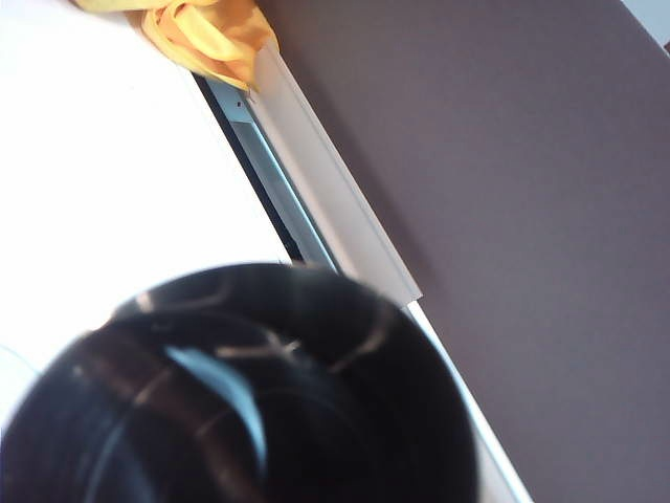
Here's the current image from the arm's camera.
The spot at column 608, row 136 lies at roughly 0.399 m from the camera.
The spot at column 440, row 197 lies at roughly 0.506 m from the camera.
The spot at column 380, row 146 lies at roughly 0.544 m from the camera.
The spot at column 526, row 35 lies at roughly 0.430 m from the camera.
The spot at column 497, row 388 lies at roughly 0.498 m from the camera.
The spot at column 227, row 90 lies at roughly 0.577 m from the camera.
